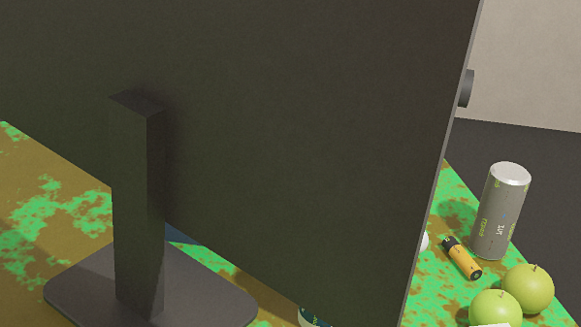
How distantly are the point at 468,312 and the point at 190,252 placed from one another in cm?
35.9

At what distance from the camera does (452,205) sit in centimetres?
107.4

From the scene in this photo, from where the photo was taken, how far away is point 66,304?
81.3cm

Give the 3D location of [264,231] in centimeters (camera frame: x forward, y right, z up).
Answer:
(65.7, -2.5, -6.3)

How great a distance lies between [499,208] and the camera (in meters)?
0.923

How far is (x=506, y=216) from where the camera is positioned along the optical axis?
36.52 inches

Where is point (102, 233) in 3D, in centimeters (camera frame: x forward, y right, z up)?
(93.8, -25.2, -9.3)

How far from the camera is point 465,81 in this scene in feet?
3.084

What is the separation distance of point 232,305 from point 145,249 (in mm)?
147

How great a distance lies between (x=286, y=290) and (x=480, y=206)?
386 millimetres

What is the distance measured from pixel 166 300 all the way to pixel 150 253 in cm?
10.5

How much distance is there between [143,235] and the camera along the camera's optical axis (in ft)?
2.423

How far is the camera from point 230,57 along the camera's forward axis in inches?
23.39

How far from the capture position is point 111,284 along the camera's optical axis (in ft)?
2.777

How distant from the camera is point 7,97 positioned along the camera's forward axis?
0.857 m

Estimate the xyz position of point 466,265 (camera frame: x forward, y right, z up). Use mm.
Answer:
(934, 232, -134)
